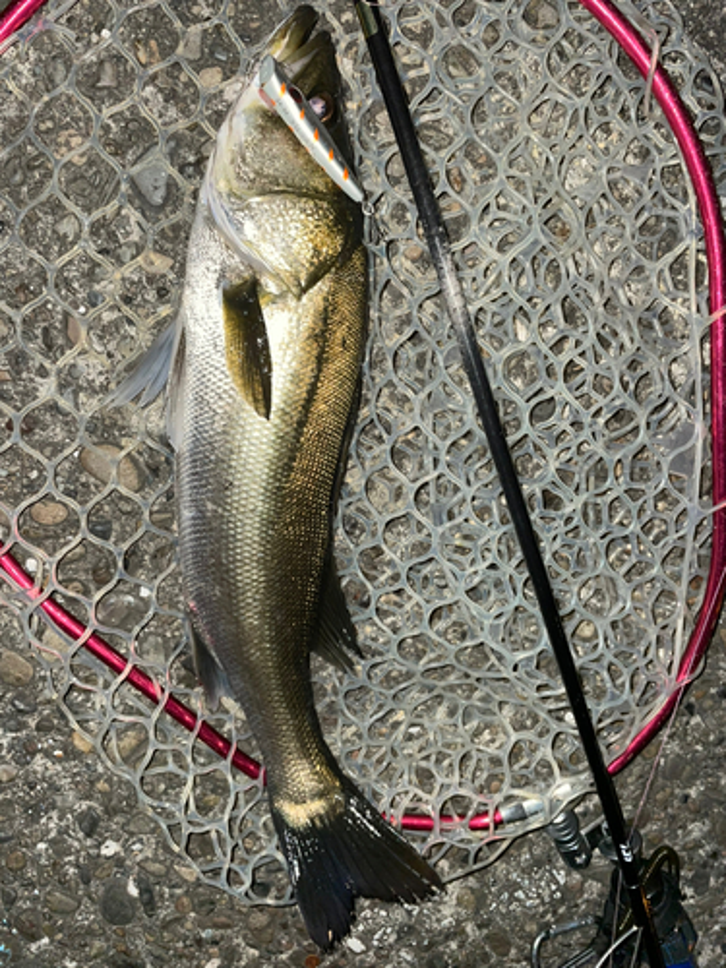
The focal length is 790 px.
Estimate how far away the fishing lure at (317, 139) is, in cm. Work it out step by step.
Edges: (260, 66), (363, 197)
True size ~ 10.5 cm
Size in the image = sqrt((363 - 260)**2 + (197 - 66)**2) = 167 px
Depth = focal length * true size / size in the image = 790 * 10.5 / 167 = 49.7 cm
